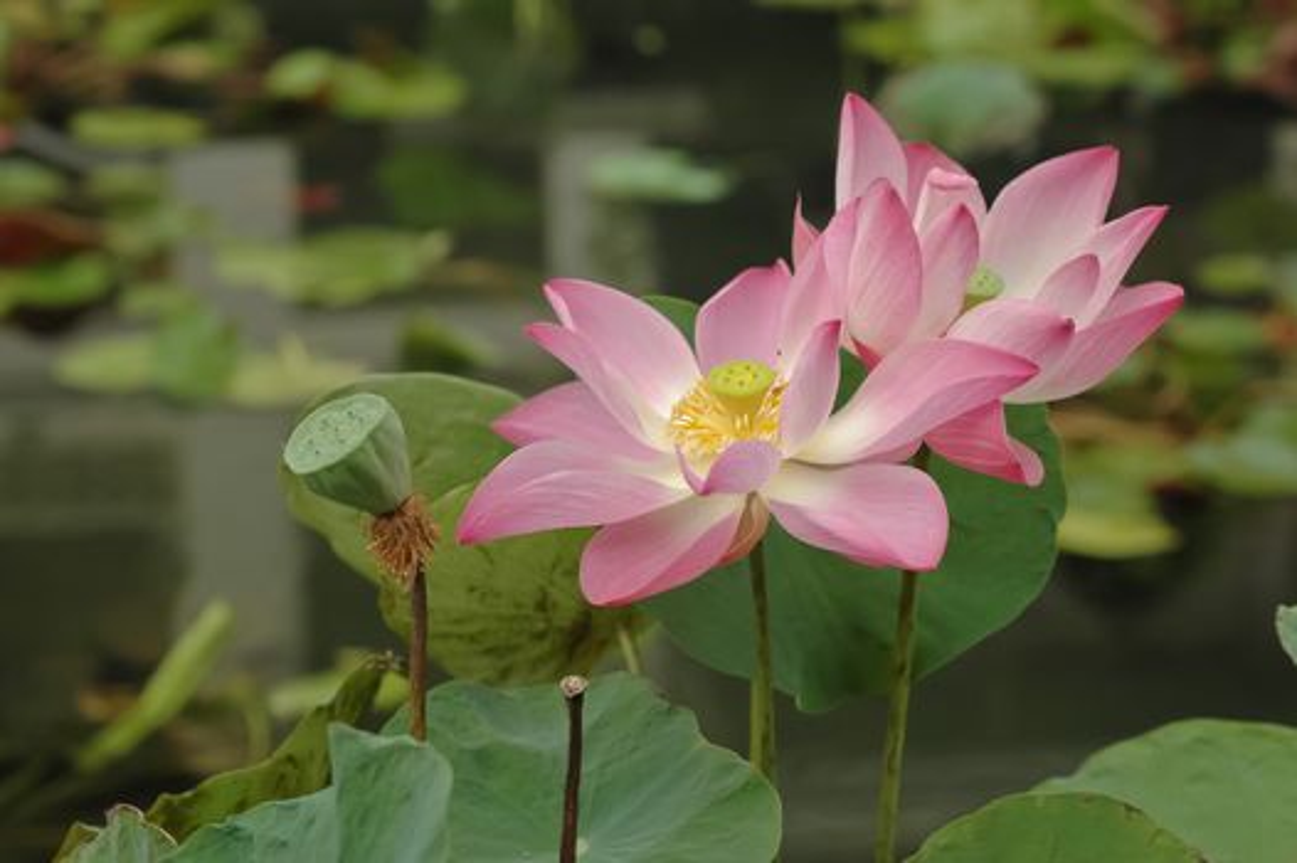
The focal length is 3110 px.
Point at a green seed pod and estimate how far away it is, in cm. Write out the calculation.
Pixel: (353, 454)
Endpoints: (299, 422), (413, 491)
Apparent size = sqrt((413 - 299)^2 + (491 - 422)^2) = 133 px
Physical size ≈ 4.8 cm
Distance from the camera = focal length * physical size / apparent size = 3110 * 4.8 / 133 = 112.2 cm
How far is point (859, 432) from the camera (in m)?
1.221
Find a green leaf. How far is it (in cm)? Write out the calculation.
Pixel: (864, 600)
Endpoints: (701, 659), (1061, 511)
Apparent size = sqrt((1061 - 701)^2 + (659 - 511)^2) = 389 px
Physical size ≈ 17.7 cm
Distance from the camera = focal length * physical size / apparent size = 3110 * 17.7 / 389 = 141.5 cm
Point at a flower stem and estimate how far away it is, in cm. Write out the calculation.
Pixel: (760, 674)
Endpoints: (758, 543), (763, 775)
Apparent size = sqrt((763 - 758)^2 + (775 - 543)^2) = 232 px
Physical size ≈ 10.0 cm
Distance from the camera = focal length * physical size / apparent size = 3110 * 10.0 / 232 = 134.1 cm
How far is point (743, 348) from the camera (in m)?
1.297
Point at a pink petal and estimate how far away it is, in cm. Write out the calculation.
Pixel: (916, 398)
Endpoints: (797, 454), (1009, 353)
Apparent size = sqrt((1009 - 797)^2 + (454 - 353)^2) = 235 px
Physical size ≈ 9.1 cm
Distance from the camera = focal length * physical size / apparent size = 3110 * 9.1 / 235 = 120.4 cm
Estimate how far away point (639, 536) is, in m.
1.207
